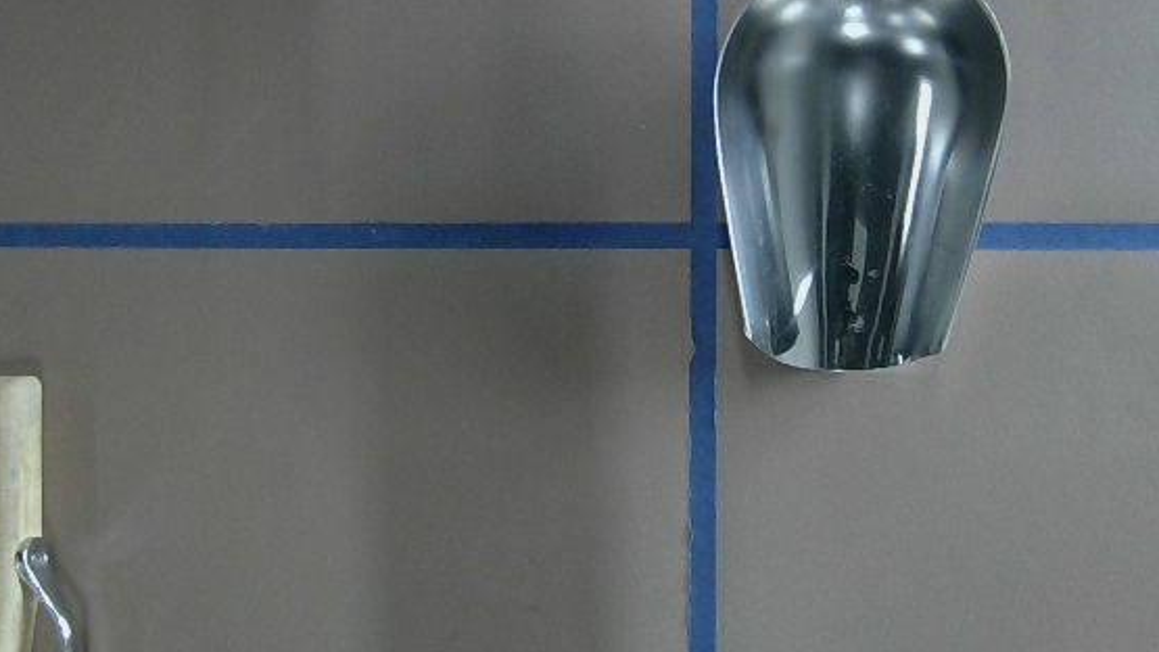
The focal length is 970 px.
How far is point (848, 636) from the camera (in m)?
0.354
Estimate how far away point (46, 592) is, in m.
0.367
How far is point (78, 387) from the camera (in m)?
0.379
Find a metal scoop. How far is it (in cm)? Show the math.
Pixel: (863, 72)
Opposite edges: (737, 21), (1008, 70)
Apparent span = sqrt((1008 - 737)^2 + (70 - 21)^2) = 275 px
Physical span: about 9.0 cm
Distance = focal length * physical span / apparent span = 970 * 9.0 / 275 = 31.7 cm
